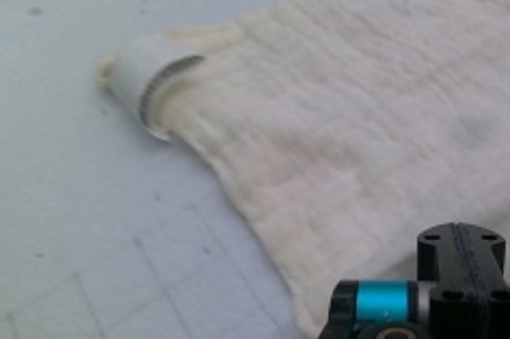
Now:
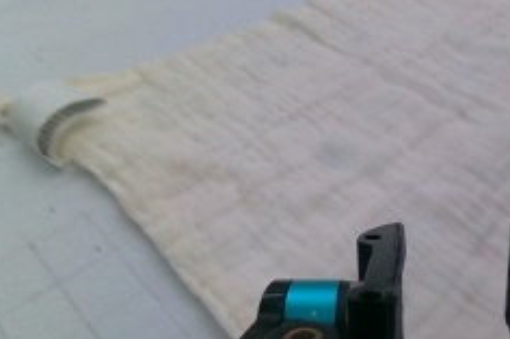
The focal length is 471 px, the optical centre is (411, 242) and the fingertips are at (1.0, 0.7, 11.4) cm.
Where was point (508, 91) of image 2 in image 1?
out of view
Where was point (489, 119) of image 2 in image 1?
out of view
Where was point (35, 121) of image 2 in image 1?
[136, 86]
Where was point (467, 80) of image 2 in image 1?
out of view
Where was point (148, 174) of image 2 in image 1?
[253, 150]
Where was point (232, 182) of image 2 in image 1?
[351, 163]
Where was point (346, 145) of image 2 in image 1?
[491, 121]
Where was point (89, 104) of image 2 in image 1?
[188, 63]
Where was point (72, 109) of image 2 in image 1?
[171, 69]
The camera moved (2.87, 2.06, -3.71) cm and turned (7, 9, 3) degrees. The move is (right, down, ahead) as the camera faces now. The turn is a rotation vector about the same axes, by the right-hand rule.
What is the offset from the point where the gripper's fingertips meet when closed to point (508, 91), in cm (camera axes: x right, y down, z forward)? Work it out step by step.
In image 1: out of view, so can't triangulate
Depth by eye ≈ 24.2 cm
Right of the camera = (x - centre x) * depth / focal length = (508 - 411) * 24.2 / 471 = 5.0 cm
Down from the camera = (y - centre y) * depth / focal length = (91 - 242) * 24.2 / 471 = -7.8 cm
Offset = (right, down, depth) - fingertips = (5.0, -7.8, 24.2) - (1.0, 0.7, 11.4) = (4.0, -8.5, 12.8) cm
Between the fingers? no
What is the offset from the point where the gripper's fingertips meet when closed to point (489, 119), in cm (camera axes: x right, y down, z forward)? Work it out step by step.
In image 1: out of view, so can't triangulate
Depth by eye ≈ 22.7 cm
Right of the camera = (x - centre x) * depth / focal length = (489 - 411) * 22.7 / 471 = 3.8 cm
Down from the camera = (y - centre y) * depth / focal length = (119 - 242) * 22.7 / 471 = -5.9 cm
Offset = (right, down, depth) - fingertips = (3.8, -5.9, 22.7) - (1.0, 0.7, 11.4) = (2.8, -6.6, 11.3) cm
Between the fingers? no
